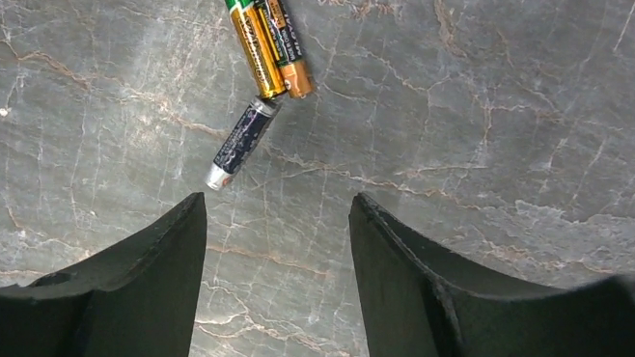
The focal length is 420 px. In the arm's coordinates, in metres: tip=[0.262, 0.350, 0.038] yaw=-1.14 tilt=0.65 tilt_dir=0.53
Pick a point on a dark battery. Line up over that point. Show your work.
Dark battery: pixel (240, 145)
Spot straight below the gripper: (283, 177)
Error right in the image ≈ -0.017 m
Error up in the image ≈ 0.016 m
Image right, in the arm's axes = (cos(yaw), sin(yaw)) = (cos(-1.14), sin(-1.14)) = (0.418, -0.909)
Image up, in the arm's axes = (-sin(yaw), cos(yaw)) = (0.909, 0.418)
Move = error right × image right + error up × image up = -0.017 × (0.418, -0.909) + 0.016 × (0.909, 0.418) = (0.007, 0.022) m
Target = tip + move = (0.262, 0.350) + (0.007, 0.022) = (0.269, 0.372) m
Length of the move = √(0.007² + 0.022²) = 0.023 m
Lined up before the move (within 0.02 m)? 0.023 ≥ 0.02, so no
